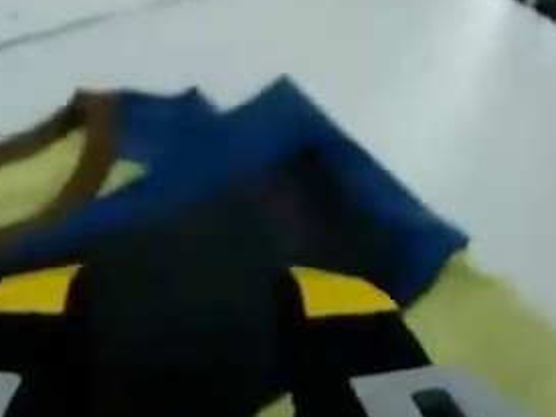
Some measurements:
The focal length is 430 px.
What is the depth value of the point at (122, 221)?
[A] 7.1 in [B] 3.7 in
A
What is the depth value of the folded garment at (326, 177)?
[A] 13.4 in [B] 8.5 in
B
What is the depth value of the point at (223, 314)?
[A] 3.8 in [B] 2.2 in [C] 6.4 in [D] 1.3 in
C
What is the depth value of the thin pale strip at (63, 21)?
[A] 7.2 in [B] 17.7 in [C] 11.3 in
C
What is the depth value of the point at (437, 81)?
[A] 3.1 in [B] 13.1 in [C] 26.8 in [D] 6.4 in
B
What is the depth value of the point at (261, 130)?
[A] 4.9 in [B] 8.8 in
B
